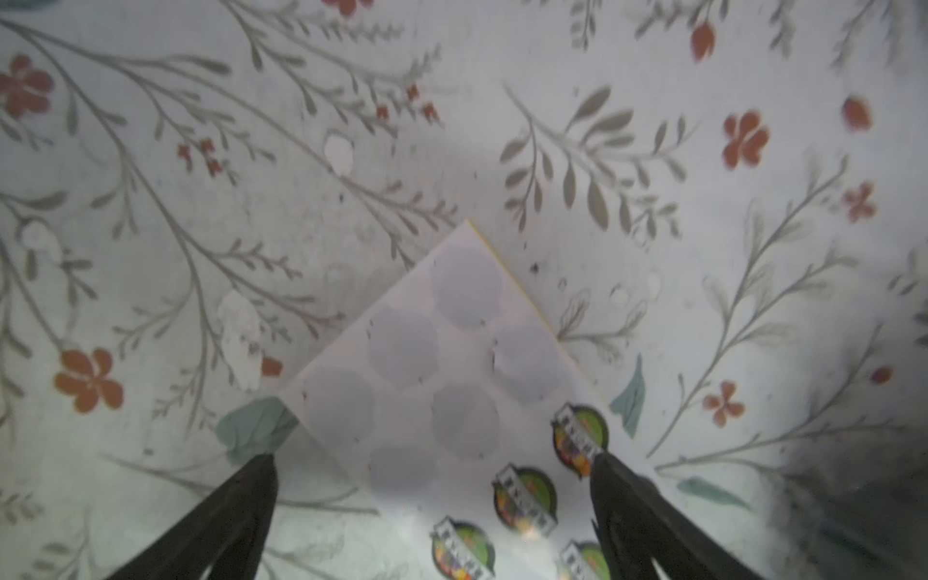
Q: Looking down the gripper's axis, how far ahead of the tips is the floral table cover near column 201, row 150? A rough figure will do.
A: 3 centimetres
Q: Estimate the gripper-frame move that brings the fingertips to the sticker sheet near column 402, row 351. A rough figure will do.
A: left: 1 centimetre, up: 3 centimetres, forward: 1 centimetre
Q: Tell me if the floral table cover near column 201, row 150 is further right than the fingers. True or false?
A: false
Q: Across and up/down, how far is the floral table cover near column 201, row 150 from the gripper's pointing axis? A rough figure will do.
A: left: 7 centimetres, up: 8 centimetres
